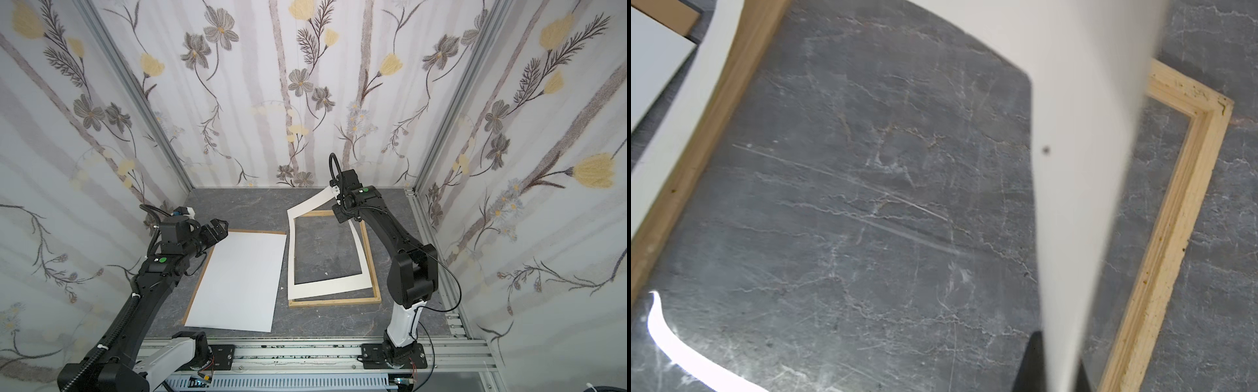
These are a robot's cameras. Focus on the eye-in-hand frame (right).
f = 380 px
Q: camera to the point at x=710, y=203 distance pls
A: 29.8 centimeters
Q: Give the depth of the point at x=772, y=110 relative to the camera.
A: 29.1 centimeters
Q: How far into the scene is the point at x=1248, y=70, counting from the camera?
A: 25.3 centimeters
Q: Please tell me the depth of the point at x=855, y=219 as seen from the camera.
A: 29.0 centimeters
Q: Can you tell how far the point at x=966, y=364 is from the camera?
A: 28.9 centimeters
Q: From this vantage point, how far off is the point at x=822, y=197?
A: 29.1 centimeters
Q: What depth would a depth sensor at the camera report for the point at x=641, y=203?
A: 29.7 centimeters
